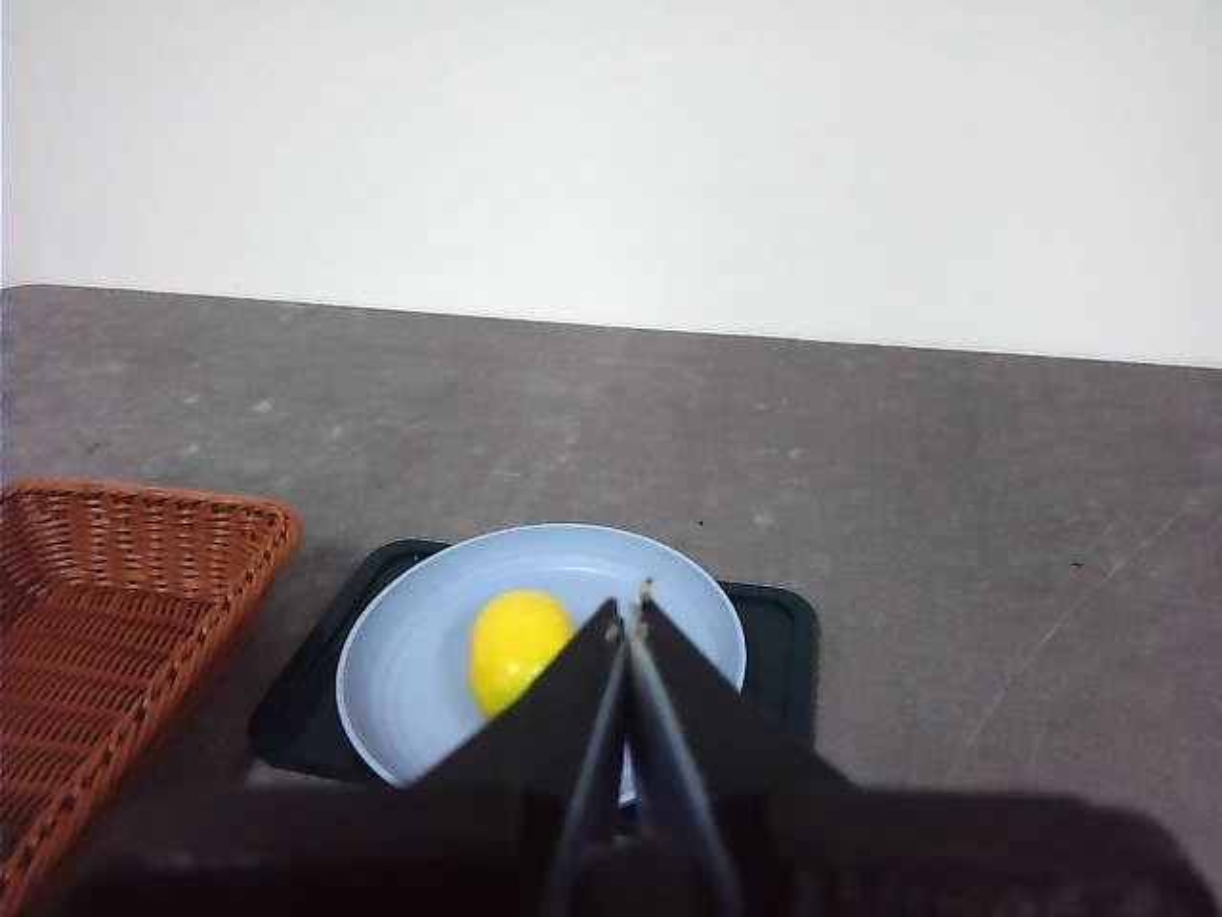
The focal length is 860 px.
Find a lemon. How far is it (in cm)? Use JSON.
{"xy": [520, 648], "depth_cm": 38.9}
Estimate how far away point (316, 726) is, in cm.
42.2
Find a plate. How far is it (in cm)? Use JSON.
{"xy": [413, 667], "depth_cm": 44.2}
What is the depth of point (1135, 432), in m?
0.647
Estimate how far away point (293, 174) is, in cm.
81.2
